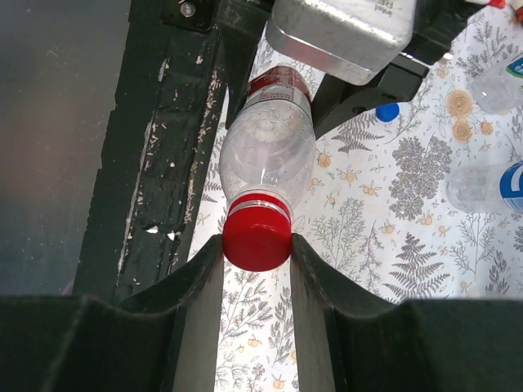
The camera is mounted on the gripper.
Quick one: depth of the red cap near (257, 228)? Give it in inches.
Approximately 5.3 in.
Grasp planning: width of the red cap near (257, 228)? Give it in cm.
About 3.0 cm, judging by the image.
